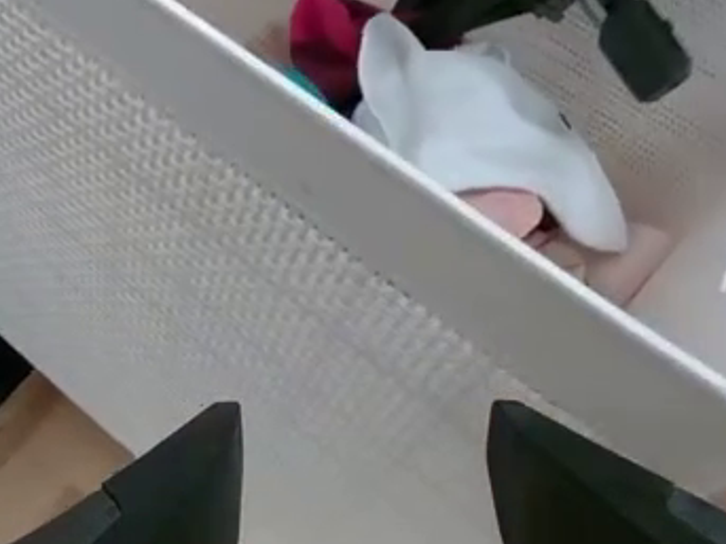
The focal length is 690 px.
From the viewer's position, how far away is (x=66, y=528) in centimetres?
6.2

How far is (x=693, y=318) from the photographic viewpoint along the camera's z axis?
0.226 metres

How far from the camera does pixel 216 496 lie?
8.1 cm

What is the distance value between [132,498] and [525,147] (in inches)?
10.07

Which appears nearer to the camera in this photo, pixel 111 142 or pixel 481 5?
pixel 111 142

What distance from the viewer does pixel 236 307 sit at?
0.565 ft

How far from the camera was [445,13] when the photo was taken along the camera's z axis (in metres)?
0.316

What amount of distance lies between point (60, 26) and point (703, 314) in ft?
0.653

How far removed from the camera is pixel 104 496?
69 mm

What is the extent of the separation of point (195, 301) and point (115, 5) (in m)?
0.078

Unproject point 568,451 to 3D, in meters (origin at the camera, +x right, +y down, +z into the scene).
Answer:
(0.025, 0.022, 0.085)

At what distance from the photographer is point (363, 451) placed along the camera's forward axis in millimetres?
177

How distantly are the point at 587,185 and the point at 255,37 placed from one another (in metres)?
0.257

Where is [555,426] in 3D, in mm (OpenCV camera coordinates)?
(26, 21, 95)

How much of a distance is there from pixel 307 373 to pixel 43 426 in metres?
0.221

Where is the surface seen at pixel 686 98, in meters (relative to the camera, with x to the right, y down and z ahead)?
(0.159, -0.085, 0.361)

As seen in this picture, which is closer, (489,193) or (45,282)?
(45,282)

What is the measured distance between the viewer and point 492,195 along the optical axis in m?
0.274

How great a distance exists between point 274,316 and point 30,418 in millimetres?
227

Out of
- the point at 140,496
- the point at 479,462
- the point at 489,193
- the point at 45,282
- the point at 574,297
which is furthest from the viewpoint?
the point at 489,193

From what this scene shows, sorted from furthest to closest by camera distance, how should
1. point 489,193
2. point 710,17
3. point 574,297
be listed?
point 710,17 > point 489,193 > point 574,297

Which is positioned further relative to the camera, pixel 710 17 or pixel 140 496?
pixel 710 17

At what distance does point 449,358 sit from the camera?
0.453 feet
